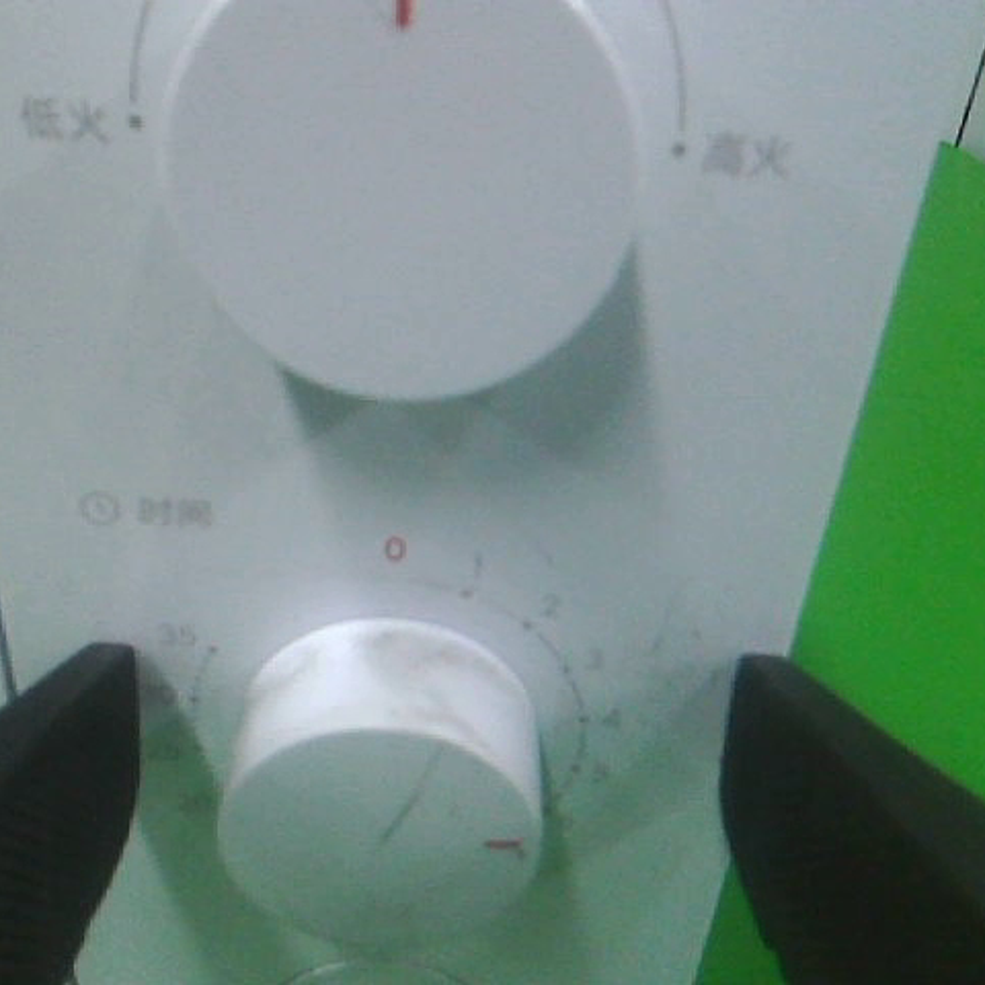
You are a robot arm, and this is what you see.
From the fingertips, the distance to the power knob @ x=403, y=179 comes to 0.068 metres.
